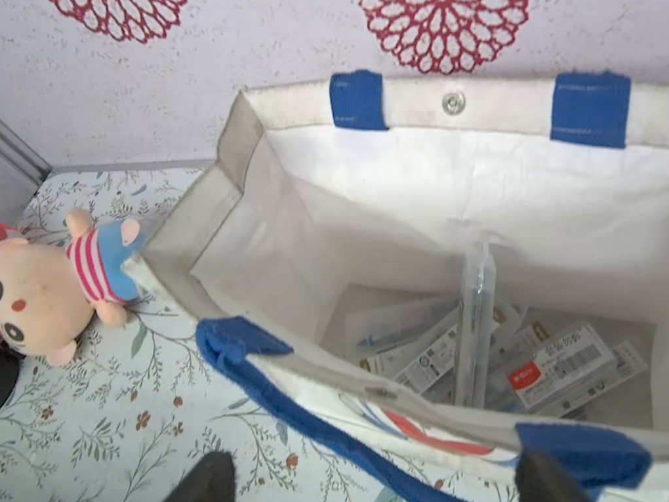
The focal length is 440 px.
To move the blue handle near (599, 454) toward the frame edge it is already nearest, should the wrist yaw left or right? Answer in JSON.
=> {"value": "left"}
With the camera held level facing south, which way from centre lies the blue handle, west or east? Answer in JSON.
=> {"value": "west"}
